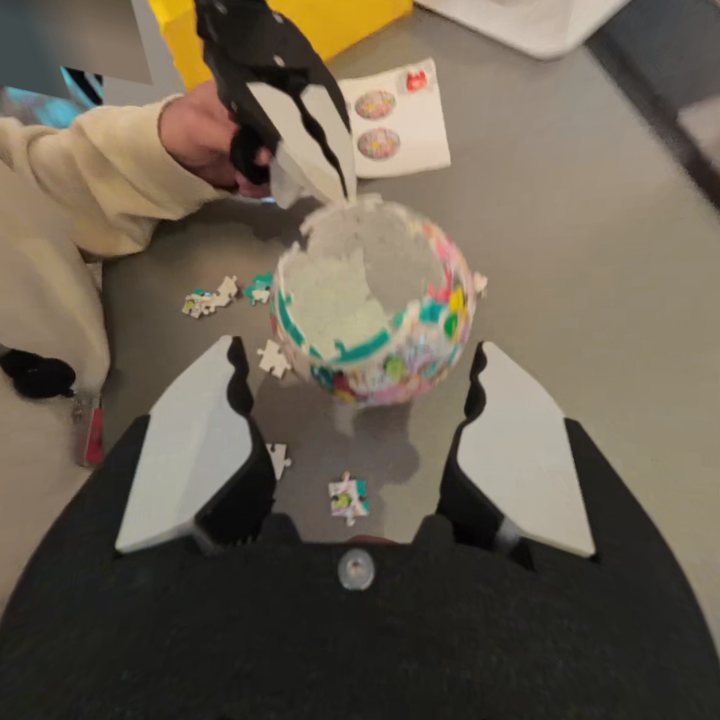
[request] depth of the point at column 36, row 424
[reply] It's 236 millimeters away.
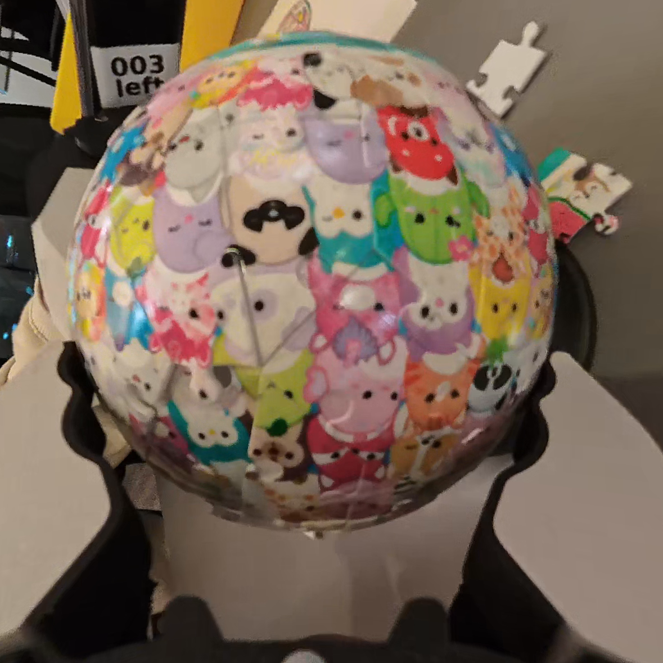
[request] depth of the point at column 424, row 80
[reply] It's 92 millimeters away.
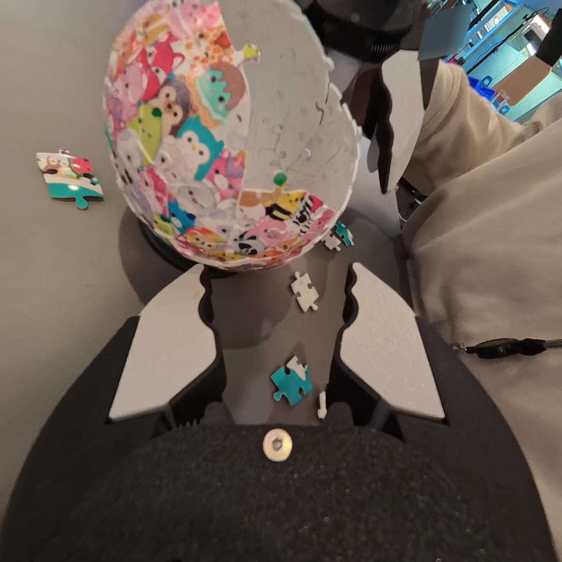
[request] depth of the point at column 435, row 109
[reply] It's 253 millimeters away.
